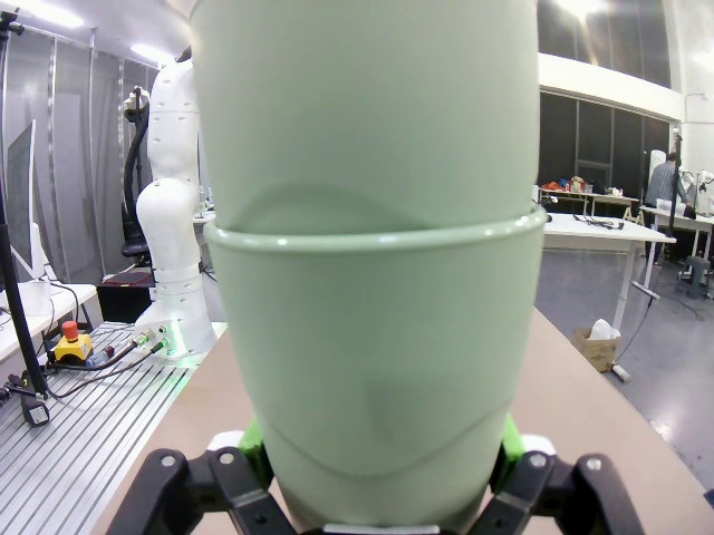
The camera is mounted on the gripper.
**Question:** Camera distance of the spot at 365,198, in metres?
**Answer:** 0.060 m

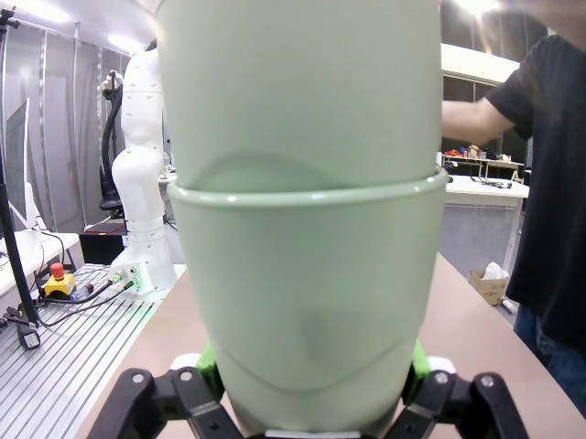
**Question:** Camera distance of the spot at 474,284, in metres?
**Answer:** 2.133 m

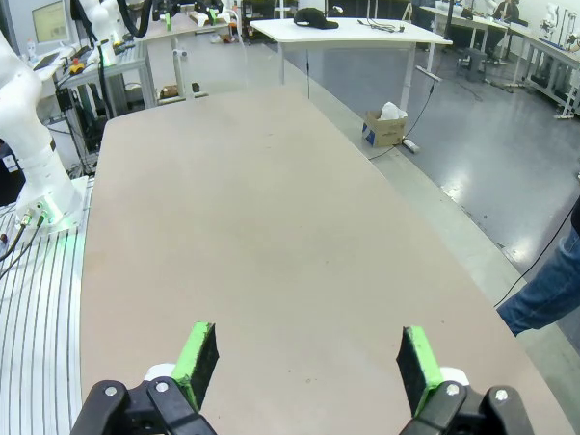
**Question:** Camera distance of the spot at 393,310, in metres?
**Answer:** 0.461 m

